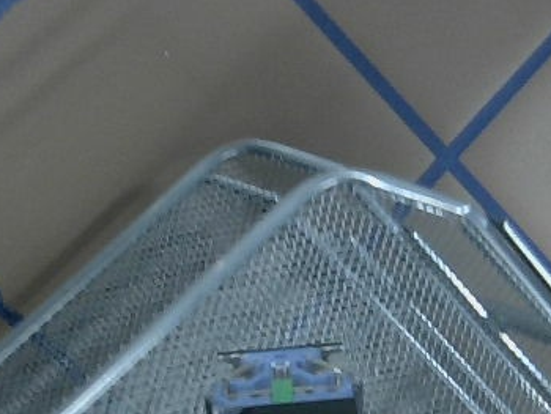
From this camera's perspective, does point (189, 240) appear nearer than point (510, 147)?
Yes

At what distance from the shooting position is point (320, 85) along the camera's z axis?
42.5 centimetres

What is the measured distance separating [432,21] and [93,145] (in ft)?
0.70

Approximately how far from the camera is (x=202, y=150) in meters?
0.40

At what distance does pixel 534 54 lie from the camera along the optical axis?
1.539 feet

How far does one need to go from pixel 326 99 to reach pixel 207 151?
77mm

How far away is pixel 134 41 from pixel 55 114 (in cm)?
5.8

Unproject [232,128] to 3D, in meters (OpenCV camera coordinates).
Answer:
(-0.024, -0.043, 0.408)

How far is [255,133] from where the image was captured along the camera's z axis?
0.41m

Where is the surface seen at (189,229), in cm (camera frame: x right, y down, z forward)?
(-4.6, 1.2, 38.9)

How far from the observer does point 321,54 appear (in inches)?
16.80

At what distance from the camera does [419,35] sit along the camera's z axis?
1.463ft

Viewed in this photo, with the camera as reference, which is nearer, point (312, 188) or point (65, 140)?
point (312, 188)

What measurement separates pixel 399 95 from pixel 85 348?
0.23 meters

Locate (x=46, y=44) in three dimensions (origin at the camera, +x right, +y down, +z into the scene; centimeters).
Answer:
(-11.9, -8.4, 38.2)

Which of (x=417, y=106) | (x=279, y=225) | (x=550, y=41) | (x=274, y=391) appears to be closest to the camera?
(x=274, y=391)

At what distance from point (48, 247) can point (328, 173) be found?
18.7 centimetres

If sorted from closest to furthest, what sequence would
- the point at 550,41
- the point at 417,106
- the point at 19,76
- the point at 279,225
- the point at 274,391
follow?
the point at 274,391
the point at 279,225
the point at 19,76
the point at 417,106
the point at 550,41

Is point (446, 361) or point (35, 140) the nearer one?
point (35, 140)

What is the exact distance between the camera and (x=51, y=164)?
0.38 meters

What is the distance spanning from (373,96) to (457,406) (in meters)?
0.18

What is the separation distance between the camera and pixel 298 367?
0.18 m

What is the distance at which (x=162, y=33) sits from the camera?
1.314ft
